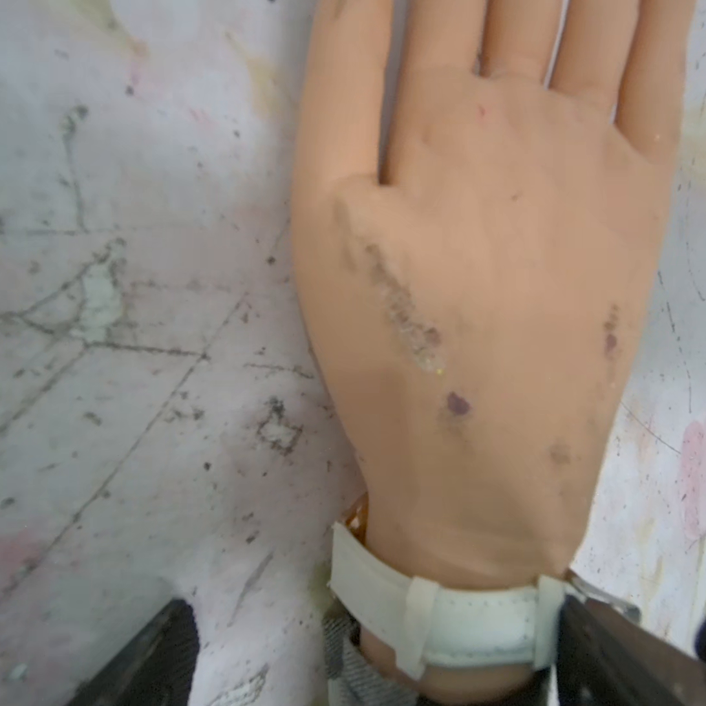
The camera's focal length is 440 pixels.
Is the strap located at the right of the gripper, in this picture? Answer yes or no. Answer: yes
